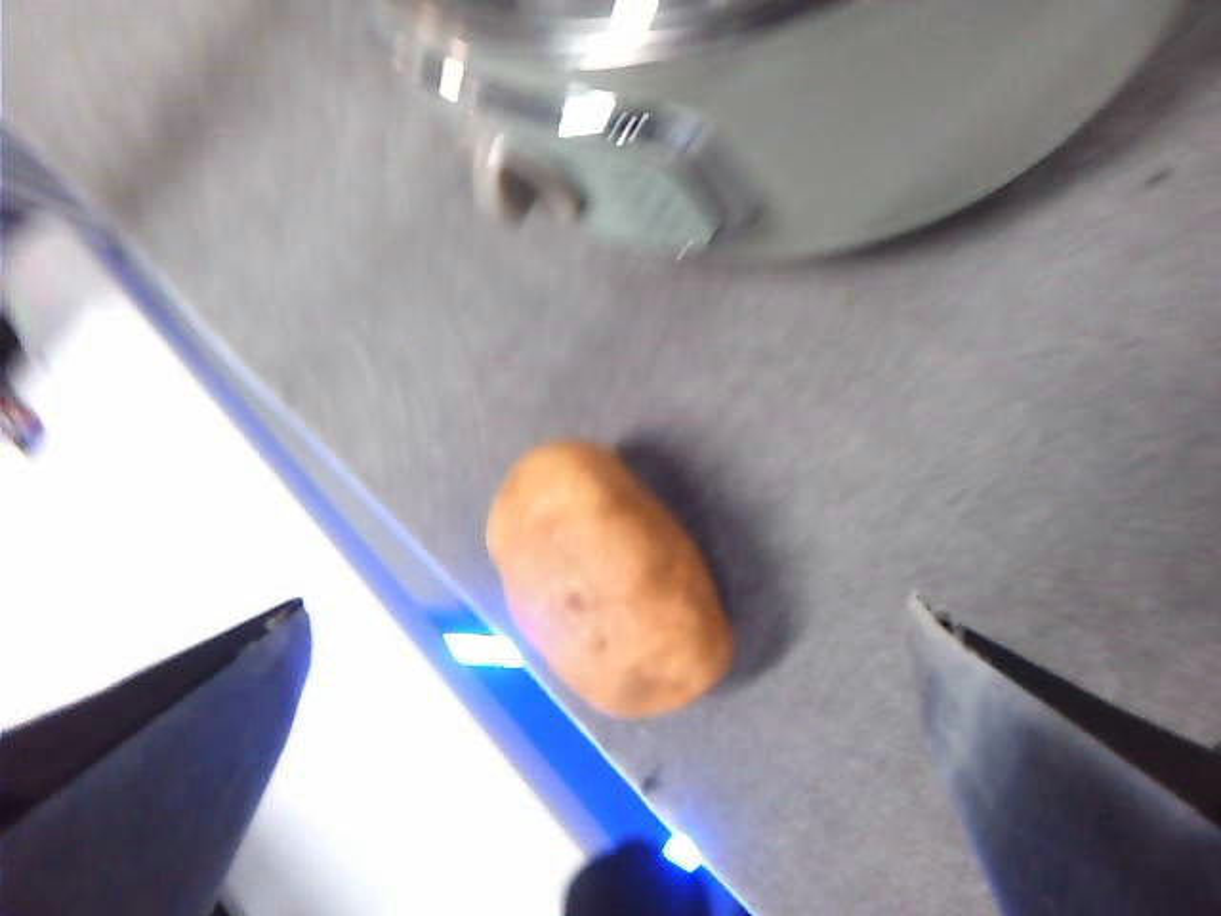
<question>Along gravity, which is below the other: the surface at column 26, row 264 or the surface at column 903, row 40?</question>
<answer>surface at column 26, row 264</answer>
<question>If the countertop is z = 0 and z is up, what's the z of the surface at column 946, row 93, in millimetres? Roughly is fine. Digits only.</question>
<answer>91</answer>
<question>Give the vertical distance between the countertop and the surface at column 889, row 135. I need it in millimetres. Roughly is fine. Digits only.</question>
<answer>84</answer>
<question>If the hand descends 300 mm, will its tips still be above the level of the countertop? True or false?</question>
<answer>false</answer>
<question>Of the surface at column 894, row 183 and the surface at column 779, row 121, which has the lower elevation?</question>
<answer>surface at column 894, row 183</answer>
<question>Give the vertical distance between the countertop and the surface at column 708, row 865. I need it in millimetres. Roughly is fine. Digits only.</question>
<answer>0</answer>
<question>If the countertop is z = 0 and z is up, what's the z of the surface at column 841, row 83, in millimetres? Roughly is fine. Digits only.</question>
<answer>111</answer>
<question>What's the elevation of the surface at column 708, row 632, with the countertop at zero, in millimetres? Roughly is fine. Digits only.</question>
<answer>30</answer>
